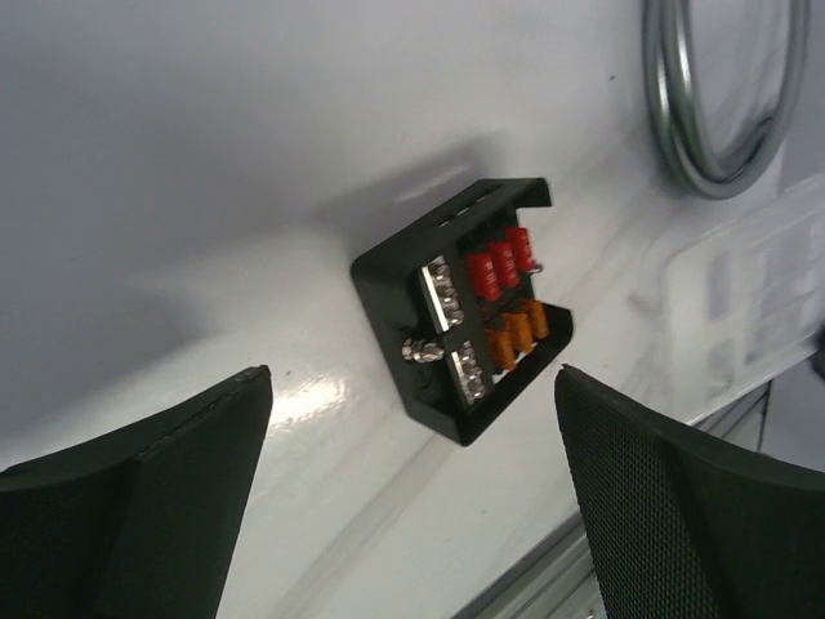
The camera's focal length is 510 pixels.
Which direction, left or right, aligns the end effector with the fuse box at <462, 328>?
Right
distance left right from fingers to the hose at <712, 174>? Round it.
Right: 9 inches
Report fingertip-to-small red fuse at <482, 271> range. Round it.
About 3 inches
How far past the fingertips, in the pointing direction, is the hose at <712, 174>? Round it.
About 9 inches
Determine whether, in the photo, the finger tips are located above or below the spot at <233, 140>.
Below
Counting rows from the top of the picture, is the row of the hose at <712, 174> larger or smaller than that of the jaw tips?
Smaller
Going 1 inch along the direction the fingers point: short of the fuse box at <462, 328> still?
Yes
